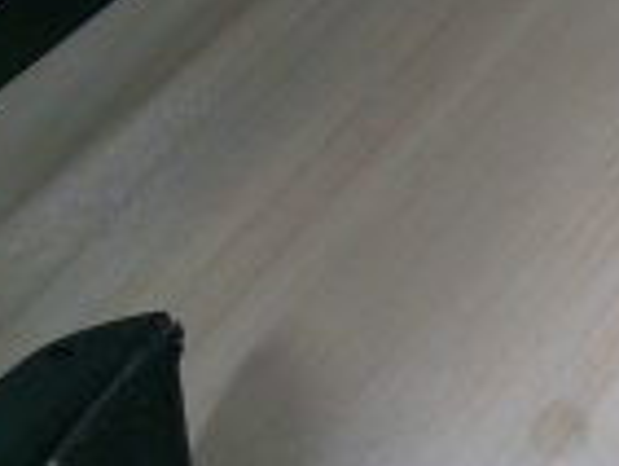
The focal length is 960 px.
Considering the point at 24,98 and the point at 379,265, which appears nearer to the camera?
the point at 379,265

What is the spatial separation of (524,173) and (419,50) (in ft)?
0.08

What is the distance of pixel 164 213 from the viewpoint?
12.2 cm

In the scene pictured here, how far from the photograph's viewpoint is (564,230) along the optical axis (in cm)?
11.1

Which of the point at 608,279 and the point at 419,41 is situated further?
the point at 419,41

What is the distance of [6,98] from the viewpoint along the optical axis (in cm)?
13.6

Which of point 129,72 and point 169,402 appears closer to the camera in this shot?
point 169,402

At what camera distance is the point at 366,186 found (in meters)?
0.12

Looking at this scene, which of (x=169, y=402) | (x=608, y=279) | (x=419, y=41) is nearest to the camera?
(x=169, y=402)

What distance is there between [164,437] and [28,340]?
1.48 inches

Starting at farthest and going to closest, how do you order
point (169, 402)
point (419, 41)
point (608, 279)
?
1. point (419, 41)
2. point (608, 279)
3. point (169, 402)

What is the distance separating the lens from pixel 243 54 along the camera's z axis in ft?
0.44

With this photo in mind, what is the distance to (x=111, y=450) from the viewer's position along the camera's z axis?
7.6 cm

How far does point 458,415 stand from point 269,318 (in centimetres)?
2.5

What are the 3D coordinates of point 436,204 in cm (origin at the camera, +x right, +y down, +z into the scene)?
(1.6, -0.3, 11.6)

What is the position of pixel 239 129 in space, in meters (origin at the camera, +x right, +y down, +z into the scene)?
(-0.008, -0.013, 0.127)

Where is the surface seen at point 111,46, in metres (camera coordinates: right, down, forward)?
(-0.025, -0.025, 0.138)

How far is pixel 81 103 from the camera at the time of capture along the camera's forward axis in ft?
0.44

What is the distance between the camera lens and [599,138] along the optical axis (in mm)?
117

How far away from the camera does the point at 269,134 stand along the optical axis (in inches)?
4.96

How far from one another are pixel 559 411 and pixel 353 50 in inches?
2.26

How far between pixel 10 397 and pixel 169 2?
0.08m
